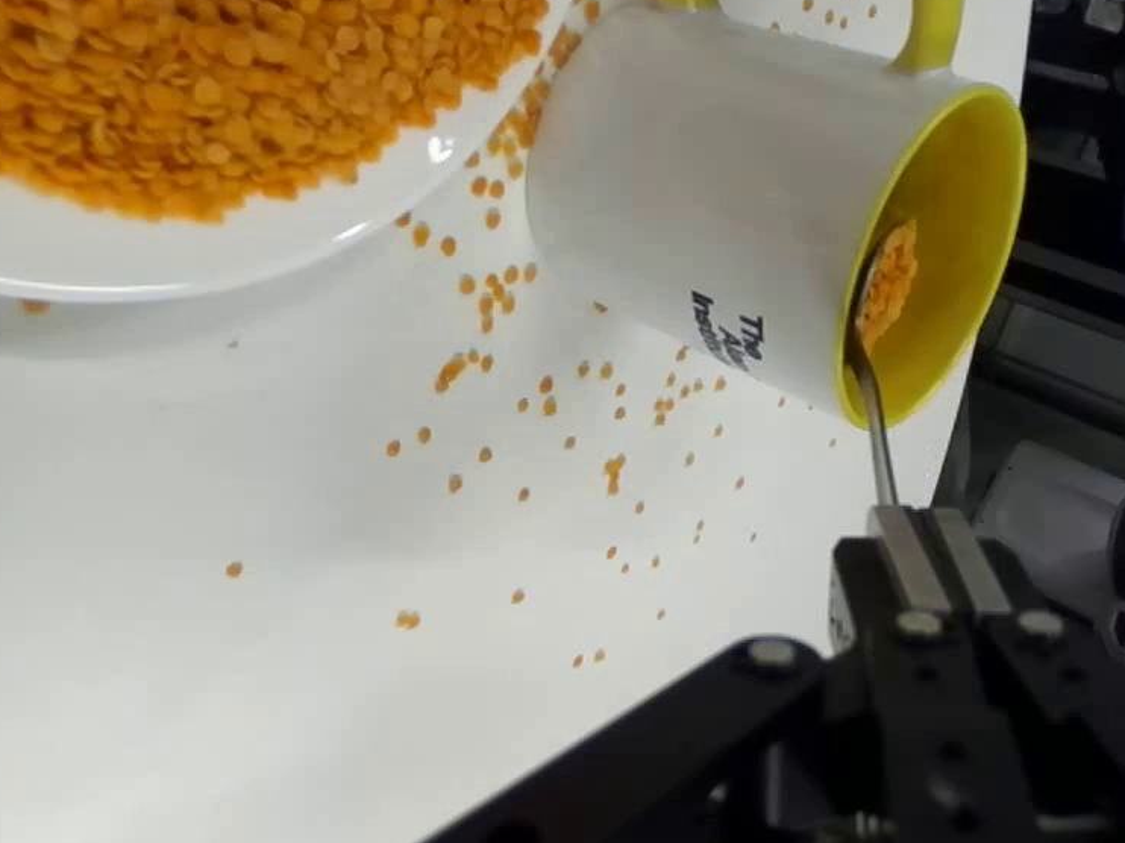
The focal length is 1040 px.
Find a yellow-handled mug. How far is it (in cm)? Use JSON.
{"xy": [746, 149], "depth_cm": 21.9}
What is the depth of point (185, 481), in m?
0.212
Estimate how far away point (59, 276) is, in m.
0.161
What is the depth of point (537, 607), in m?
0.332
